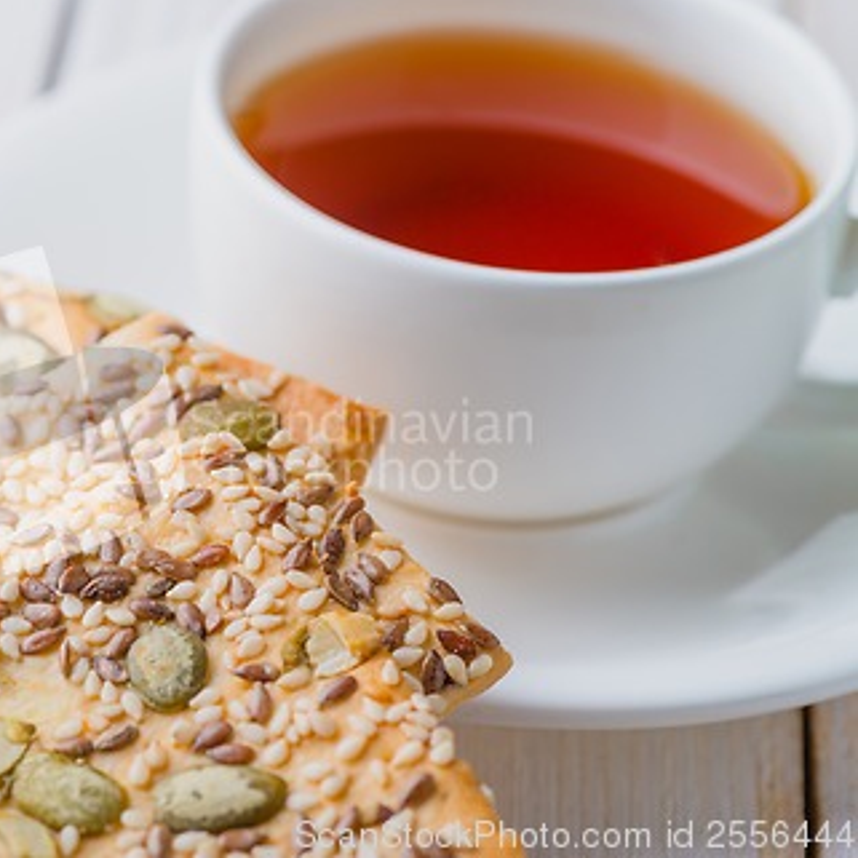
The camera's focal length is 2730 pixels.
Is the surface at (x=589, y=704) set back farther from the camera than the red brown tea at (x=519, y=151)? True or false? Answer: False.
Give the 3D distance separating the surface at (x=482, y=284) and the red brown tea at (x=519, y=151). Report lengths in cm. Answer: Approximately 4.7 cm.
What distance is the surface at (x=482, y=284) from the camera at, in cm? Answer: Approximately 30.5 cm.
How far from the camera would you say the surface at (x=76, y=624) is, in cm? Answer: Approximately 28.8 cm.
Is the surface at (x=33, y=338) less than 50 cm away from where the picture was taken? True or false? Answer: True.
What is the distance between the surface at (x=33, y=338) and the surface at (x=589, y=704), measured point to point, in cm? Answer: Approximately 7.8 cm.
